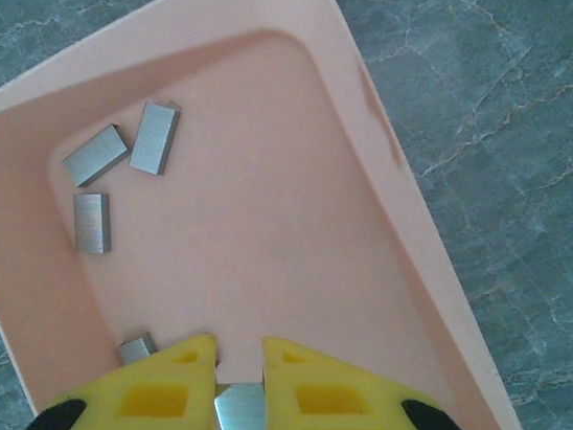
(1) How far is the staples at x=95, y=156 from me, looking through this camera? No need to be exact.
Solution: I'd say 16 centimeters.
